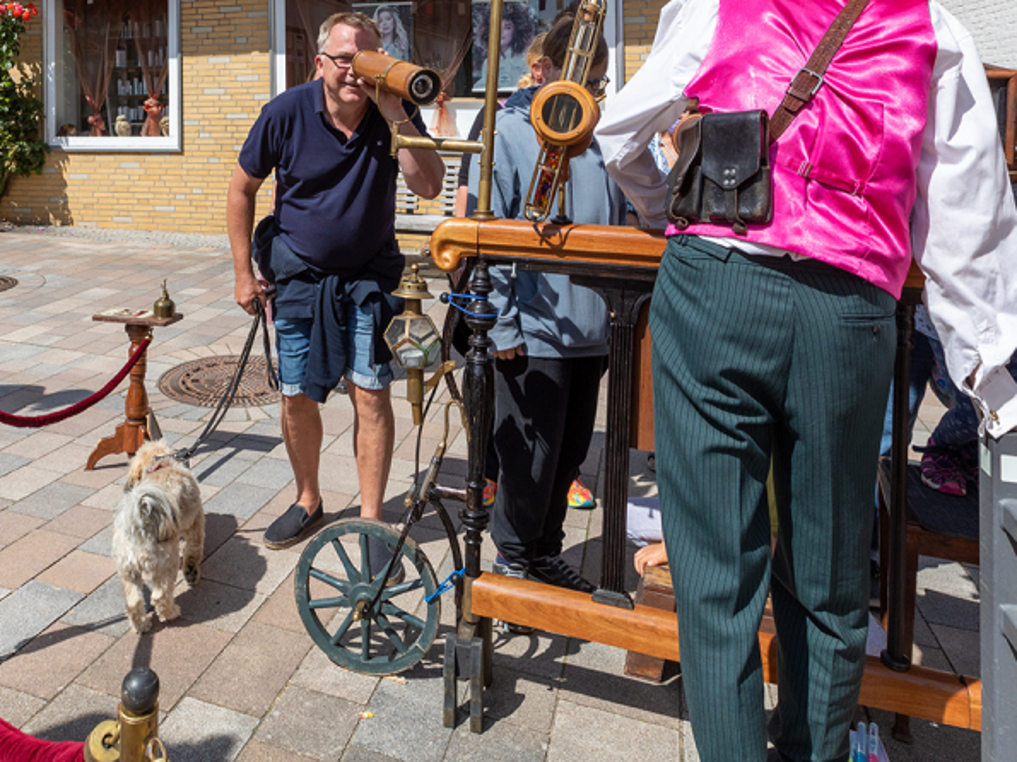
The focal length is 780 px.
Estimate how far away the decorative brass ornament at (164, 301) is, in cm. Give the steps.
Edge pixels: (164, 279), (163, 318)
Physical size ≈ 17.0 cm
Size in the image = √((164 − 163)² + (318 − 279)²) = 39 px
Depth = focal length × physical size / size in the image = 780 × 17.0 / 39 = 340.0 cm
